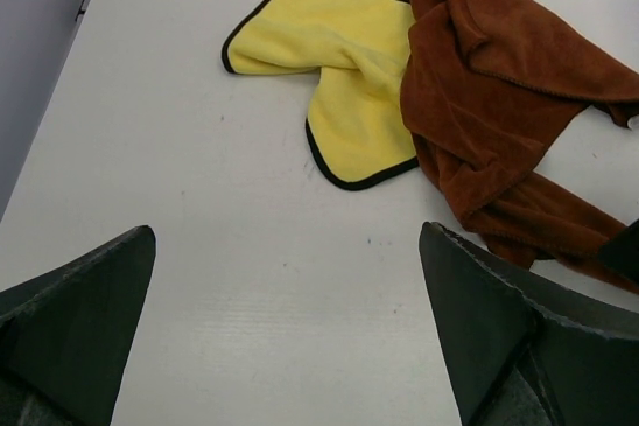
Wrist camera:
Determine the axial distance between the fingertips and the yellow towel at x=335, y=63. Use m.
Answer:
Approximately 0.291 m.
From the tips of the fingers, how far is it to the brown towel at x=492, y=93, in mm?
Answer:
Approximately 380 mm.
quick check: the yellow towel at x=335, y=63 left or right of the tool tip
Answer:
Right.
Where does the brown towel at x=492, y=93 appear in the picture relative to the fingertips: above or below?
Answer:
Above.
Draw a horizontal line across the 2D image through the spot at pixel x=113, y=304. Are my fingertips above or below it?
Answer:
Above.
